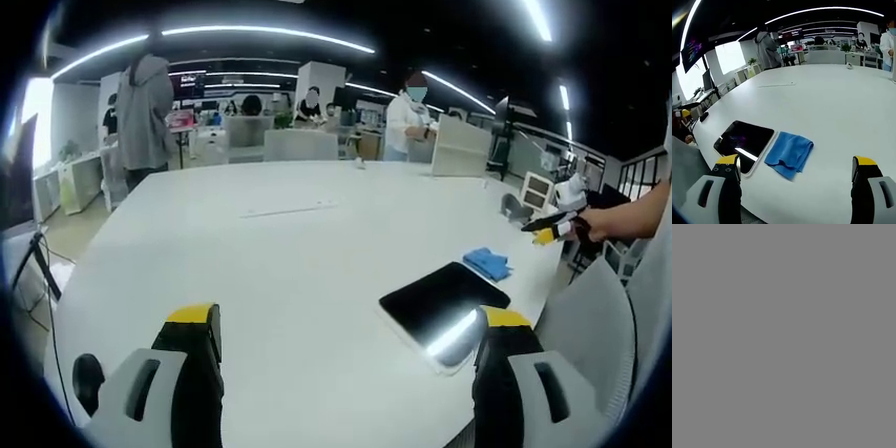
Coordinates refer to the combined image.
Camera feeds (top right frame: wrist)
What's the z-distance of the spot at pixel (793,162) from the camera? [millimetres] 187 millimetres
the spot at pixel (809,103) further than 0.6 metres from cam no
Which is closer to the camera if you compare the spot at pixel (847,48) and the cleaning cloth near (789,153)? the cleaning cloth near (789,153)
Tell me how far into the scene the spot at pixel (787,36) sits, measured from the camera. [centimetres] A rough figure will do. 227 centimetres
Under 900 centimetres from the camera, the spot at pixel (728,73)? yes
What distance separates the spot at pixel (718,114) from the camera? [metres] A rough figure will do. 0.51 metres
